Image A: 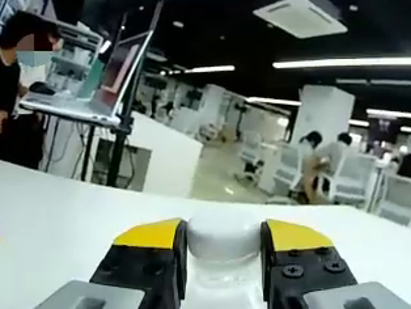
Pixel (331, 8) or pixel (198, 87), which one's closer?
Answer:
That's pixel (331, 8).
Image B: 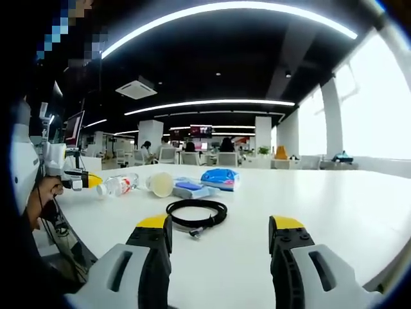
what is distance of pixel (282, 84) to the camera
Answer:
Depth: 3.07 m.
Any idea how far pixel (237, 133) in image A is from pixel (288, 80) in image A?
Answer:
Straight line: 1.48 m.
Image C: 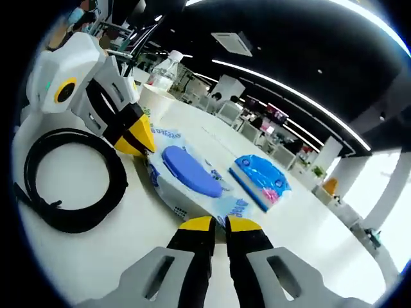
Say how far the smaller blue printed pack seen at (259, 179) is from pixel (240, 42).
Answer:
~3.49 m
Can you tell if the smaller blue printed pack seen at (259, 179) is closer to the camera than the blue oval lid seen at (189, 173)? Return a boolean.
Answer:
False
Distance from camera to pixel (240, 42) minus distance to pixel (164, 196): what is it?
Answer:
2.24 m.
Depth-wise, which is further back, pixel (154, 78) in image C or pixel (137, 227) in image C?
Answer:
Pixel (154, 78) in image C is deeper.
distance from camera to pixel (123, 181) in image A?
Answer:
About 2.18 m from the camera.
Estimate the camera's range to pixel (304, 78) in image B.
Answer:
I'd estimate 2.54 m.
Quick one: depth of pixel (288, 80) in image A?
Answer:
That's 5.21 m.
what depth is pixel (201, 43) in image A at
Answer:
Somewhere near 4.96 m.
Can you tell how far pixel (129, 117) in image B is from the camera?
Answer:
Approximately 4.66 m.
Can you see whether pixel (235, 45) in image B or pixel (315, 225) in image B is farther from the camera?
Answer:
It would be pixel (235, 45) in image B.
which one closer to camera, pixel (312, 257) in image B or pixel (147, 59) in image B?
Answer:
The closer one is pixel (312, 257) in image B.
